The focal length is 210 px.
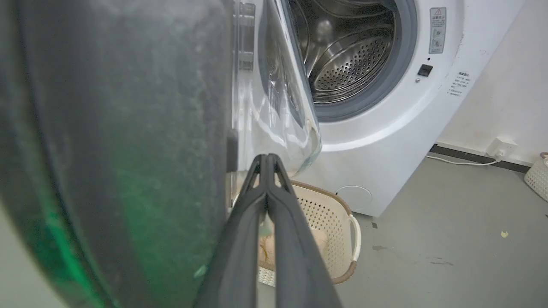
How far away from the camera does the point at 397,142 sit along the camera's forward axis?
19.60 inches

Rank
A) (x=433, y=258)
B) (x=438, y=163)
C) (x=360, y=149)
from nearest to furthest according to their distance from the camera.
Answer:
(x=360, y=149)
(x=433, y=258)
(x=438, y=163)

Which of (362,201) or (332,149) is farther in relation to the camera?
(362,201)

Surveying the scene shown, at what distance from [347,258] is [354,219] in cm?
8.8

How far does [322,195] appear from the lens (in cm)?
56.7

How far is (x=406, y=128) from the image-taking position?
18.60 inches

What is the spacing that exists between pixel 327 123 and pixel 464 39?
11.86 inches

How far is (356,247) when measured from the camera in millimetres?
424

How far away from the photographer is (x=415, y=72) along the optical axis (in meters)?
0.421

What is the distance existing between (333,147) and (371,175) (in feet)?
0.448

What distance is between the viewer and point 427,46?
0.389 metres

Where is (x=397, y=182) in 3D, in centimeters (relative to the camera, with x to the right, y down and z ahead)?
(34.4, 9.1, 56.8)

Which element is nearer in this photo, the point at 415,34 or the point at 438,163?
the point at 415,34

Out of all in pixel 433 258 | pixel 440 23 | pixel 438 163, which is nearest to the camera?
pixel 440 23

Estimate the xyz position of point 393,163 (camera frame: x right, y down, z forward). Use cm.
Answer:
(31.4, 3.7, 53.5)

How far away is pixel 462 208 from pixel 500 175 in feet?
1.480

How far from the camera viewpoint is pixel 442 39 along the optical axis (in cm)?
37.7

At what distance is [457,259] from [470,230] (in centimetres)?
16.7

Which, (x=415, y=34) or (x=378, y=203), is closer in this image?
(x=415, y=34)

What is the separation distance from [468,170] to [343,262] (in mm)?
974

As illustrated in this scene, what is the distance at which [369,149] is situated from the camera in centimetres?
52.4

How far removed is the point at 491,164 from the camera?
1.019 meters

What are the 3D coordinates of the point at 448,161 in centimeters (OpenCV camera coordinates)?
(88.5, 6.0, 101.4)
